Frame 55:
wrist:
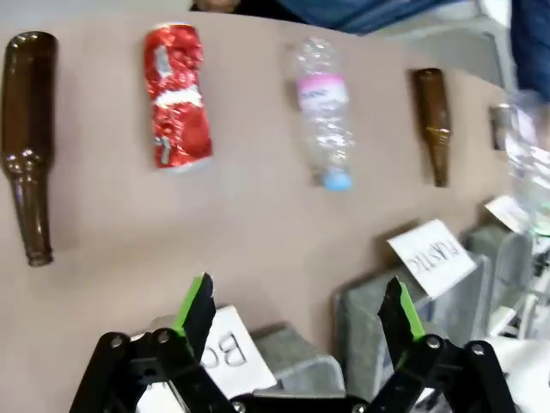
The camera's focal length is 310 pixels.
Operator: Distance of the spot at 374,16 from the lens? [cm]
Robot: 37.7 cm.
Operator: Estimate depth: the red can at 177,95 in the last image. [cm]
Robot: 24.4 cm.
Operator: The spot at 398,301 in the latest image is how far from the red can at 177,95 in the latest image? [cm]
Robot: 22.7 cm.
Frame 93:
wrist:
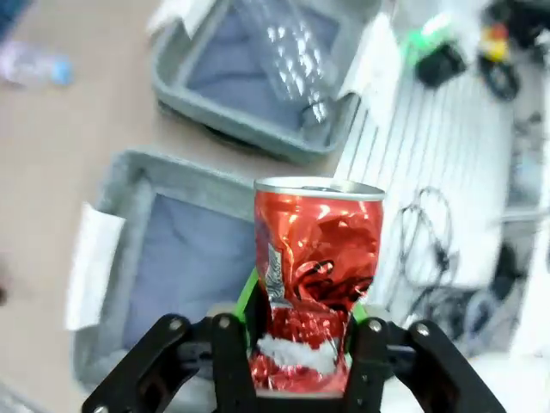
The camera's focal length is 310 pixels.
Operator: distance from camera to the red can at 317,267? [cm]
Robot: 10.0 cm.
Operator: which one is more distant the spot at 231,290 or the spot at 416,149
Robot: The spot at 416,149.
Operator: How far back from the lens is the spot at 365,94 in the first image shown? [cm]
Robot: 40.3 cm.
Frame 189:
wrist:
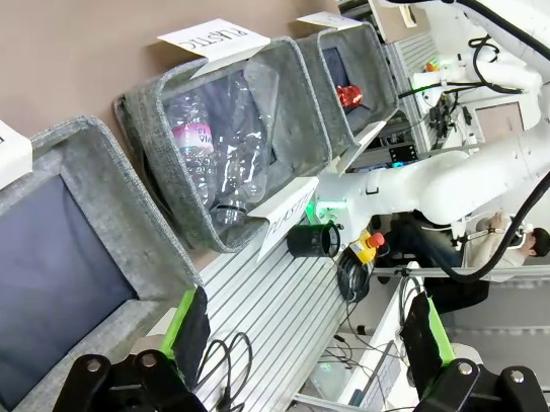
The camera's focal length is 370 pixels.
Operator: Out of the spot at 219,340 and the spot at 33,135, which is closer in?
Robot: The spot at 33,135.
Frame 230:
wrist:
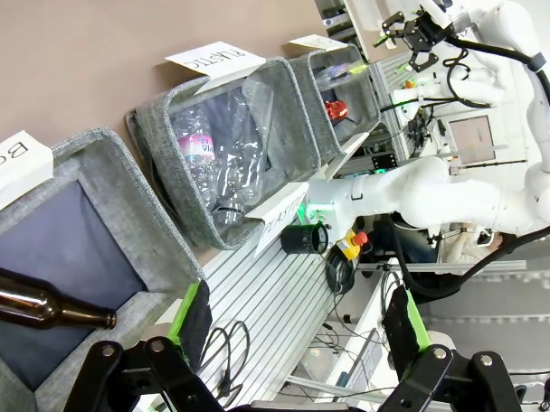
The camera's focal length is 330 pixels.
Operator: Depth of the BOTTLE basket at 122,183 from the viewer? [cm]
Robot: 34.2 cm.
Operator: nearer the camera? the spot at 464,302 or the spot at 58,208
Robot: The spot at 58,208.
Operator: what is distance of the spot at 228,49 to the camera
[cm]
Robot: 48.1 cm.
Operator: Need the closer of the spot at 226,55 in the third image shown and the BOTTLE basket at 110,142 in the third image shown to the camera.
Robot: The BOTTLE basket at 110,142 in the third image shown.
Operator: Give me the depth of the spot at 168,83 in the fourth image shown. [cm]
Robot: 46.5 cm.
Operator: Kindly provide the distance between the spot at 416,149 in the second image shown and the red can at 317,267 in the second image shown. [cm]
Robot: 58.8 cm.
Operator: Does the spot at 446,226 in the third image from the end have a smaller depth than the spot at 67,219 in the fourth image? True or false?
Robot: False.
